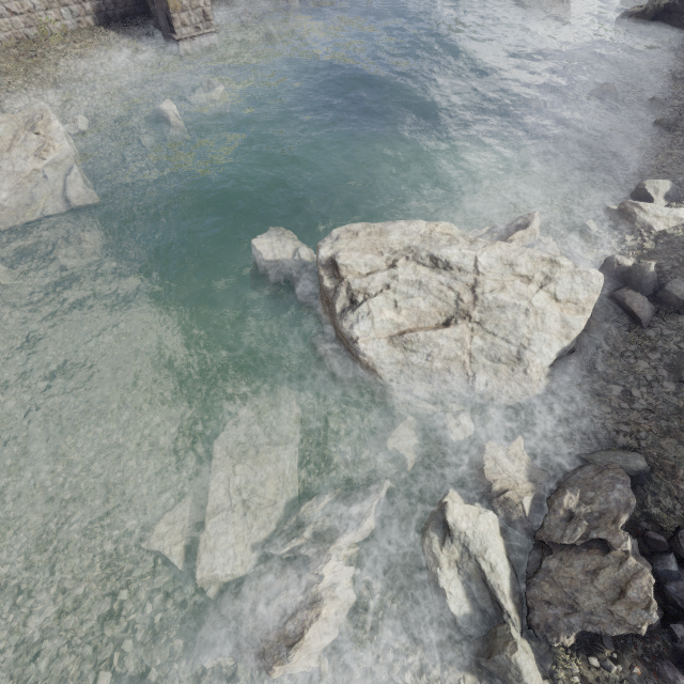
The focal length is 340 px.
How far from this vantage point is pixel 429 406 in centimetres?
895

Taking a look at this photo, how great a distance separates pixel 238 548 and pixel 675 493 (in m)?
9.04

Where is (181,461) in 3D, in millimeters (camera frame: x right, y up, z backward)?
(-4104, -3041, -8727)

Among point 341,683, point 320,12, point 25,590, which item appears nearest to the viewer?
point 341,683

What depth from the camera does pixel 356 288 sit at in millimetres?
8055

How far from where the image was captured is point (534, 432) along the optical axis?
809 centimetres

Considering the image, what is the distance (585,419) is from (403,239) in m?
6.01

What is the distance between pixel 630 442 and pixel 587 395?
1.26 metres

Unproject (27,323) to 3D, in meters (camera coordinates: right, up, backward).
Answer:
(-9.40, 0.56, -10.22)

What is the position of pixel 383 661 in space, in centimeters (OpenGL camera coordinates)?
(75, -578, -620)

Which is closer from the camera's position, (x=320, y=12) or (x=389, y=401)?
(x=389, y=401)

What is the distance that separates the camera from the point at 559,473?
7473 mm

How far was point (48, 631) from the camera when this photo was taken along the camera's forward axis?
22.7ft

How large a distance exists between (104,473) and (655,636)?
11.6 m

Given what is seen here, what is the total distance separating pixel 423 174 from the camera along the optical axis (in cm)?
1490

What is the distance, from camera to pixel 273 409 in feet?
30.7

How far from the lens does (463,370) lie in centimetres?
838

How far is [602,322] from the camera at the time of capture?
9.29 m

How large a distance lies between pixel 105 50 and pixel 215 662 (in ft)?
75.1

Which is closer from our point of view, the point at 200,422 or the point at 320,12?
the point at 200,422

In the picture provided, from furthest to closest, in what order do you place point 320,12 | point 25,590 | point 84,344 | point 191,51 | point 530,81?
1. point 320,12
2. point 530,81
3. point 191,51
4. point 84,344
5. point 25,590

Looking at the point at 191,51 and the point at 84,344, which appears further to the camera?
the point at 191,51

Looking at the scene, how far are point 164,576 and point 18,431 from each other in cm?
551
